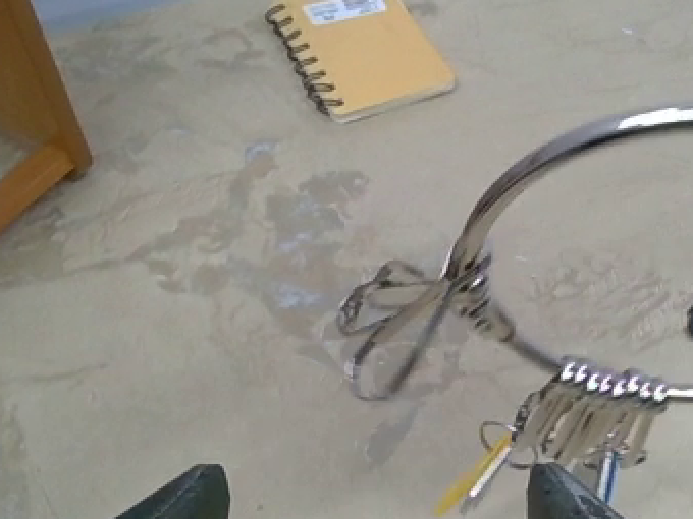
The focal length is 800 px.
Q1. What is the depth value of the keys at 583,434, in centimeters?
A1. It's roughly 18.8 centimetres from the lens.

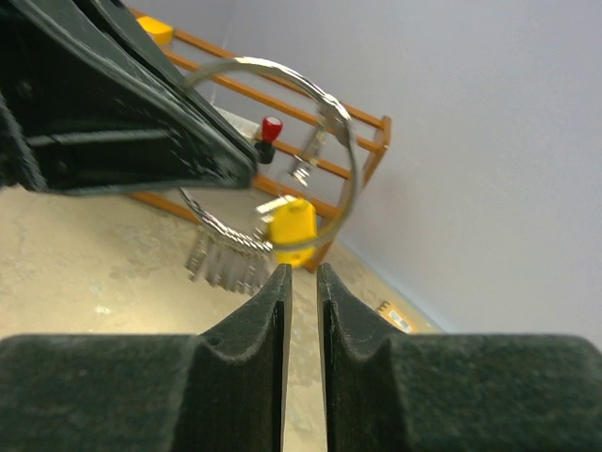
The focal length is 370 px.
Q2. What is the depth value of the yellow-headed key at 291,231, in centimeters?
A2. It's roughly 16.8 centimetres from the lens.

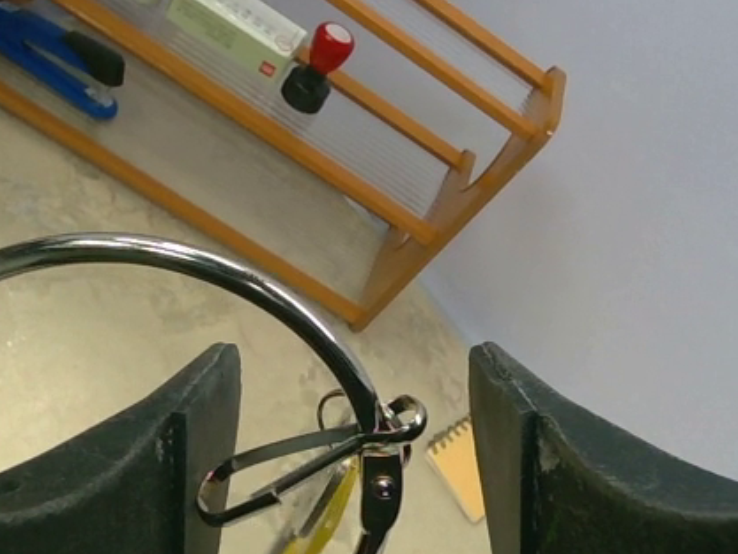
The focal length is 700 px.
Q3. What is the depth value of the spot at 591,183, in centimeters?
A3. It's roughly 67.6 centimetres from the lens.

